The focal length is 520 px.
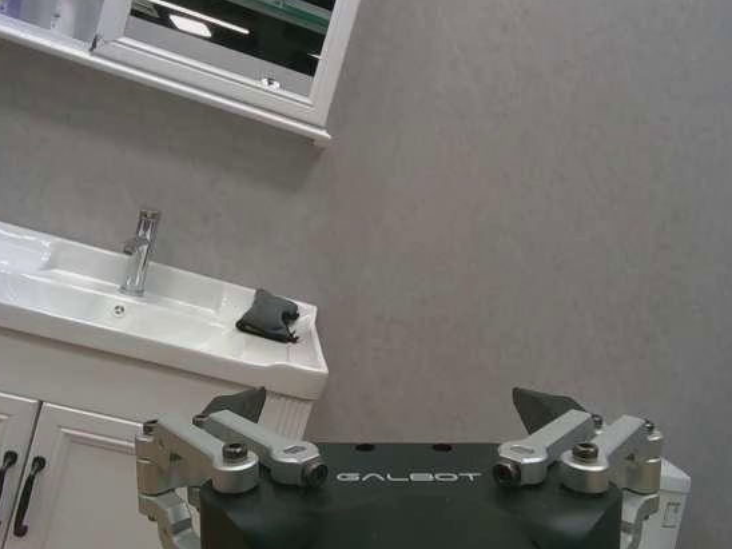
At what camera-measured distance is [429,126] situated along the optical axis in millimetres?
1231

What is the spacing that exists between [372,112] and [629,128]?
0.655 metres

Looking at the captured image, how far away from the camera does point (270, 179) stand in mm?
1192

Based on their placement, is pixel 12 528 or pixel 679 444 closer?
pixel 12 528

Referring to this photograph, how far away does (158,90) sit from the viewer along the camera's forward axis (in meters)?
1.135

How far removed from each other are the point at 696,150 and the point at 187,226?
1285 millimetres

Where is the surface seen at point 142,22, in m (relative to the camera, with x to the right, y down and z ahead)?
(-0.452, -0.511, 1.044)

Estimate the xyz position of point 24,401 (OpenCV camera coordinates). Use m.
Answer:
(-0.484, 0.180, 0.729)

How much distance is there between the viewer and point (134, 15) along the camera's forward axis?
1.036 metres

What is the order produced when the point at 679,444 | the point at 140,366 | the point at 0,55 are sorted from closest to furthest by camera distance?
the point at 140,366 < the point at 0,55 < the point at 679,444

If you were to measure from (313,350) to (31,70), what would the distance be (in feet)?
2.793

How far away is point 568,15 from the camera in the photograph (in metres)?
1.246

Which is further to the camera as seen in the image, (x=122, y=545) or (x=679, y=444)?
(x=679, y=444)

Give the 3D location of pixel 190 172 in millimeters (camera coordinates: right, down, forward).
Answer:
(-394, -228, 1164)

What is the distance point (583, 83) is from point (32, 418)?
1.326 meters

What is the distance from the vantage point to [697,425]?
1420 mm

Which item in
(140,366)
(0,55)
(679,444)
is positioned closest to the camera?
(140,366)

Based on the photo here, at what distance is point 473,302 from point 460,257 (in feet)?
0.393

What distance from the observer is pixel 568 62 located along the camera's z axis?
1.259 meters

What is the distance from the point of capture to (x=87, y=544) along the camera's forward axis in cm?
77.4

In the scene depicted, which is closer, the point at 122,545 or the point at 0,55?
the point at 122,545

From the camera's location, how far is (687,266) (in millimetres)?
1366

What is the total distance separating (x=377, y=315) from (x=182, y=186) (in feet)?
1.774
